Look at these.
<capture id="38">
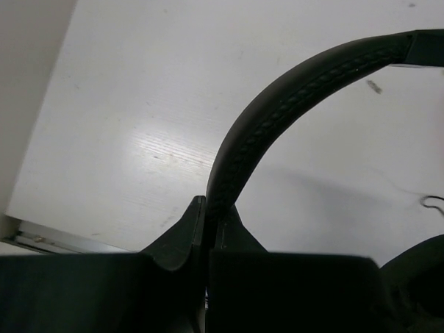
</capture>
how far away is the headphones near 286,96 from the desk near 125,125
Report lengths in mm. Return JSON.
{"estimate_mm": 438}
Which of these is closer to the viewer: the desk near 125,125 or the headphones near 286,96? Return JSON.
{"estimate": "headphones"}
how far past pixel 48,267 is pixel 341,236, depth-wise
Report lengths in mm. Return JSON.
{"estimate_mm": 443}
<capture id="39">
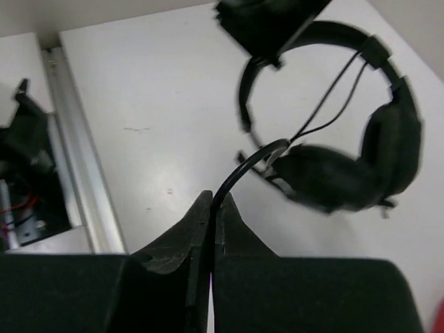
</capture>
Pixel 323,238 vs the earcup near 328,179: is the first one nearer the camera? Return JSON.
{"estimate": false}
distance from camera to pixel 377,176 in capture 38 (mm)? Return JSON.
{"estimate_mm": 485}
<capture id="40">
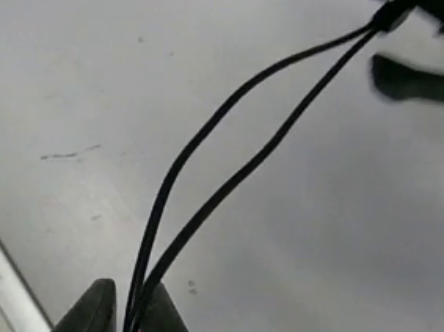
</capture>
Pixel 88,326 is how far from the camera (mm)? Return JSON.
{"estimate_mm": 105}
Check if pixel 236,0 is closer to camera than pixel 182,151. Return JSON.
{"estimate": false}
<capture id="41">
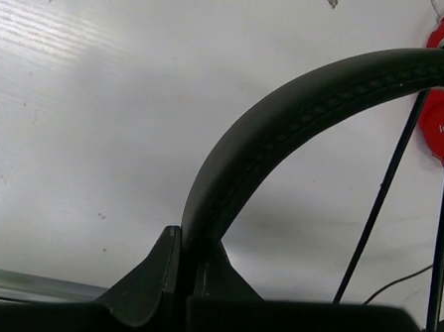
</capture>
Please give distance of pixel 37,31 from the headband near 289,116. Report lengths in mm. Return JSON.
{"estimate_mm": 330}
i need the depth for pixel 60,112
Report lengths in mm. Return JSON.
{"estimate_mm": 372}
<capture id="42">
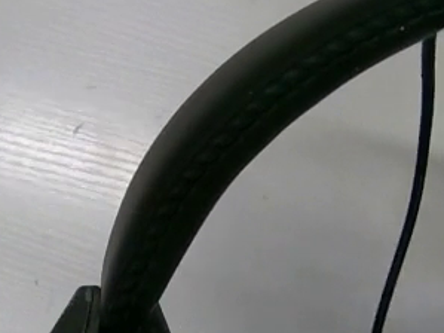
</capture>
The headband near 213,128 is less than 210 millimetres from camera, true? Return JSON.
{"estimate": true}
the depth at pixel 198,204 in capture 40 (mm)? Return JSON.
{"estimate_mm": 404}
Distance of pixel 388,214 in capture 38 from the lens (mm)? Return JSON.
{"estimate_mm": 480}
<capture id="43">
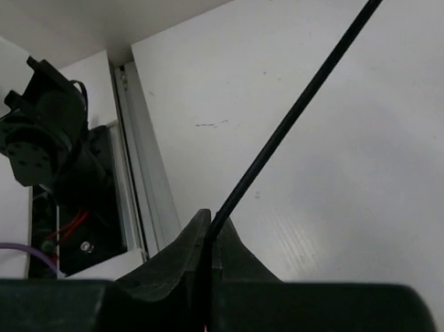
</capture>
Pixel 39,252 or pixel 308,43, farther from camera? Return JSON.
{"estimate": "pixel 308,43"}
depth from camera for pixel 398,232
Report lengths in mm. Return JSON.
{"estimate_mm": 294}
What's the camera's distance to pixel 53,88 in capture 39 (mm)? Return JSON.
{"estimate_mm": 567}
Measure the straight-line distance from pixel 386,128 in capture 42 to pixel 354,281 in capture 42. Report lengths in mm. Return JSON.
{"estimate_mm": 91}
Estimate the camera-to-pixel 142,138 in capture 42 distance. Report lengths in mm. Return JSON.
{"estimate_mm": 352}
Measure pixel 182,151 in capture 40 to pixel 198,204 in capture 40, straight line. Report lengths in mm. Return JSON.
{"estimate_mm": 36}
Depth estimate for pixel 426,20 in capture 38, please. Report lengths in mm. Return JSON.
{"estimate_mm": 509}
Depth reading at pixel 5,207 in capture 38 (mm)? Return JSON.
{"estimate_mm": 475}
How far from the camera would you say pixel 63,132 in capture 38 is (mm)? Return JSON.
{"estimate_mm": 488}
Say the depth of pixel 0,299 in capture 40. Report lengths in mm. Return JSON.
{"estimate_mm": 367}
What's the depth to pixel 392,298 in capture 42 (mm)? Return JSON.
{"estimate_mm": 350}
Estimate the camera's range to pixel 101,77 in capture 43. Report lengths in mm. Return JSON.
{"estimate_mm": 558}
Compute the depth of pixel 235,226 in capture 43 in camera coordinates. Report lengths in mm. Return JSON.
{"estimate_mm": 341}
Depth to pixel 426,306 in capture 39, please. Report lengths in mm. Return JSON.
{"estimate_mm": 443}
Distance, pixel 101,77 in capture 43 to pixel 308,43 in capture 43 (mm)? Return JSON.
{"estimate_mm": 315}
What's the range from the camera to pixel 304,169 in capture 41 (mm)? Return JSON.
{"estimate_mm": 474}
